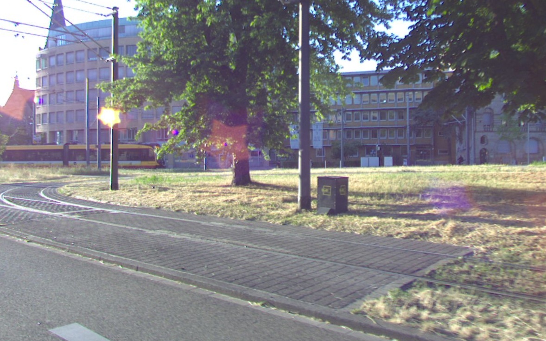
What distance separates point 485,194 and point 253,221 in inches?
270

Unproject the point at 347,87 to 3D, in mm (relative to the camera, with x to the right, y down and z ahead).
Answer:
(3249, -3494, 19911)

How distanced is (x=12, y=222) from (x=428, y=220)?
31.3 feet

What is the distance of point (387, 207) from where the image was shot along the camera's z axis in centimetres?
1148

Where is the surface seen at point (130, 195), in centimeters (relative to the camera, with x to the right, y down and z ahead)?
(-489, 81, 1597)

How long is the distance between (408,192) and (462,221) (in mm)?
4806

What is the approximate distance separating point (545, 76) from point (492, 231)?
14.6 feet

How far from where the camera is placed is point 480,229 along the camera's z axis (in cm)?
831

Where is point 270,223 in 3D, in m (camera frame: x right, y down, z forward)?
(-0.05, 1.15, 10.50)

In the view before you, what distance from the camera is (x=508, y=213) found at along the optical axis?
32.1 ft

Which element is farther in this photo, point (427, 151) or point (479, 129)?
point (427, 151)

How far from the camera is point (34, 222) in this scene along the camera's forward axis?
36.5 ft

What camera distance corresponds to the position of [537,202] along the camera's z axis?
10.9 m

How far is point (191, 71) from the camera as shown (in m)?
15.1

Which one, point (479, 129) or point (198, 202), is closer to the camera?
point (198, 202)

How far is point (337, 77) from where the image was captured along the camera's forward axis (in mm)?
17482

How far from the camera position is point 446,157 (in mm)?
78775

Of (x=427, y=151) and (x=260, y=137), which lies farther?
(x=427, y=151)

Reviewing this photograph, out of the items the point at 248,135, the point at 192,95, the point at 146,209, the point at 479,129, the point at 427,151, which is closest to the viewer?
the point at 146,209

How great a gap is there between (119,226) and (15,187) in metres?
18.0

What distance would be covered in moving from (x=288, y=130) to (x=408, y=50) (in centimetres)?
505

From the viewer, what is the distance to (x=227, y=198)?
13.8 metres

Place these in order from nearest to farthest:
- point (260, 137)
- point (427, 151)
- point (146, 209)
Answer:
1. point (146, 209)
2. point (260, 137)
3. point (427, 151)
